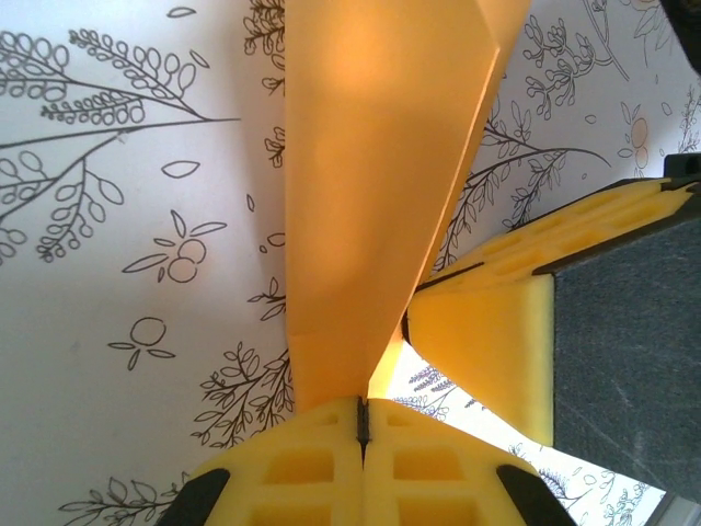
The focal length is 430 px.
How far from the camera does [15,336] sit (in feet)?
0.22

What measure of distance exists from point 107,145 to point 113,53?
0.01 m

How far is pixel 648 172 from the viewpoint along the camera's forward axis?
175 millimetres

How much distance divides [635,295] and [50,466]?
106 mm

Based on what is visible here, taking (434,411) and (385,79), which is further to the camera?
(434,411)

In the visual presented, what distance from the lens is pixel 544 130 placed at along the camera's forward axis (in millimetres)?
135

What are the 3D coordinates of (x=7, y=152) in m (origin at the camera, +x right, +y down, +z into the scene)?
(-0.053, -0.017, 0.065)

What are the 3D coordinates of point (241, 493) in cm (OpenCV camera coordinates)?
(-1.5, 3.1, 5.8)

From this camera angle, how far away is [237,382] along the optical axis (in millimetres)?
90

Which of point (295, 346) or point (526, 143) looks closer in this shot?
point (295, 346)

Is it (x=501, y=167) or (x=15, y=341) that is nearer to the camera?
(x=15, y=341)

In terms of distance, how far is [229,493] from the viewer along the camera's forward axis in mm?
57

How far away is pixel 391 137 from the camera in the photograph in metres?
0.07

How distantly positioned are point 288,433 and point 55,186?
0.06m

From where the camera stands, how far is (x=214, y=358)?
0.09 metres

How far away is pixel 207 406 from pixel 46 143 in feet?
0.18

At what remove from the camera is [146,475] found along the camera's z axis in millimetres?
82

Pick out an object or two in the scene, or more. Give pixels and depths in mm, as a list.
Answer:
- paper [372,197]: 80 mm
